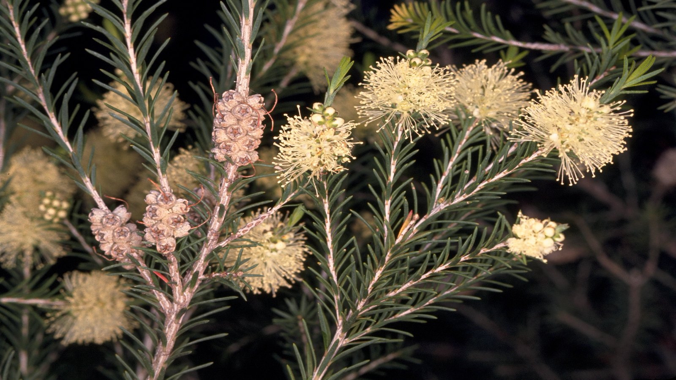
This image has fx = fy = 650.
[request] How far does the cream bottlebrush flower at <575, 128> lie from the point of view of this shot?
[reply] Estimated at 18.4 cm.
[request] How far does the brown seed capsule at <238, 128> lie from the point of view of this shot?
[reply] Estimated at 17.0 cm.
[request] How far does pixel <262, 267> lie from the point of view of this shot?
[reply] Estimated at 21.7 cm.
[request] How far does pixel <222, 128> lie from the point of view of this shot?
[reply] Estimated at 17.1 cm.
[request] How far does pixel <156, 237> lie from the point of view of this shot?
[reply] Estimated at 17.4 cm.
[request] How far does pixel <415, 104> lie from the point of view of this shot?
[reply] Estimated at 19.0 cm.
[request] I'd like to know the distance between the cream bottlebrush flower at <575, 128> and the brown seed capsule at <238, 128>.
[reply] Around 9.4 cm.
